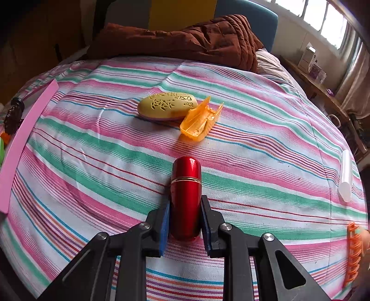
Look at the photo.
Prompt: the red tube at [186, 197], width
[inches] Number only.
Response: 0.9

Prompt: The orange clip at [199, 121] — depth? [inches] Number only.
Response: 6.2

